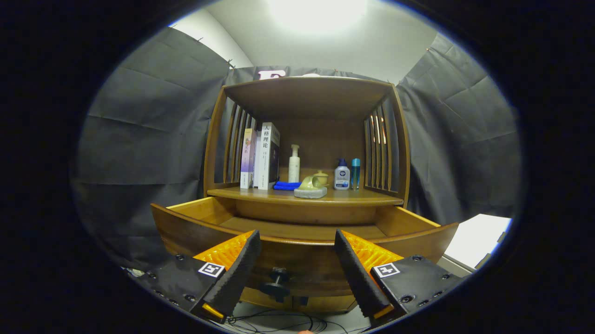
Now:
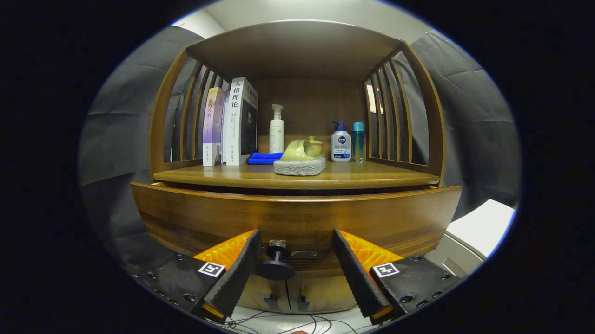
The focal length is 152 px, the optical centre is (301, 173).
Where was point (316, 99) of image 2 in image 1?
[328, 135]
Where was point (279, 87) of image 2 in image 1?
[296, 124]
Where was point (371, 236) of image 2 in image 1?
hidden
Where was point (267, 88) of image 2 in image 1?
[287, 127]
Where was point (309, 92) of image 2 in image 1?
[322, 128]
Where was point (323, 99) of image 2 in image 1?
[334, 135]
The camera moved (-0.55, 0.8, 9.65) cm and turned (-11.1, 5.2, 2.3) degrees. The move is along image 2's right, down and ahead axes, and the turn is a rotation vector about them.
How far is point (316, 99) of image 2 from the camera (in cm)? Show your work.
In image 1: (328, 135)
Lens distortion: too large to triangulate
Estimated depth ≈ 56.1 cm
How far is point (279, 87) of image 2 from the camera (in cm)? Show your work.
In image 1: (296, 124)
Lens distortion: too large to triangulate
Estimated depth ≈ 55.1 cm
